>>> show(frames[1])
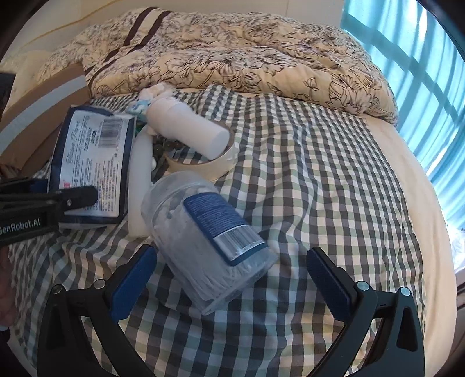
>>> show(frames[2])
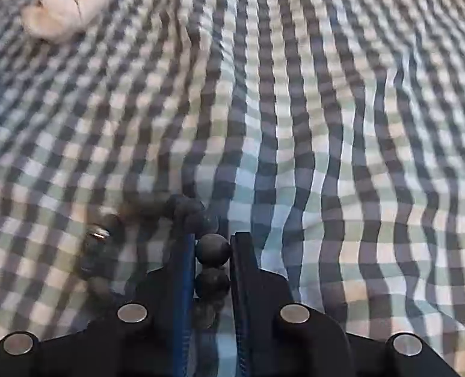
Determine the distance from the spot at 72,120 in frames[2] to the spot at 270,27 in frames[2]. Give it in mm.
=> about 160 millimeters
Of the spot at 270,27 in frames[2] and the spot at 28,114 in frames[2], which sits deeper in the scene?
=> the spot at 270,27 in frames[2]
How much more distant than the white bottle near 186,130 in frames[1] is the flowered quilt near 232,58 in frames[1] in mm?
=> about 159 millimeters
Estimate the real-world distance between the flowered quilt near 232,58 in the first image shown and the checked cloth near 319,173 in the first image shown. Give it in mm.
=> about 317 millimeters
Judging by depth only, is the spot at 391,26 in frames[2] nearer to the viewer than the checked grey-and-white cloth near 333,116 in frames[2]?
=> no
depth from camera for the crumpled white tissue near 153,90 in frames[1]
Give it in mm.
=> about 268 millimeters
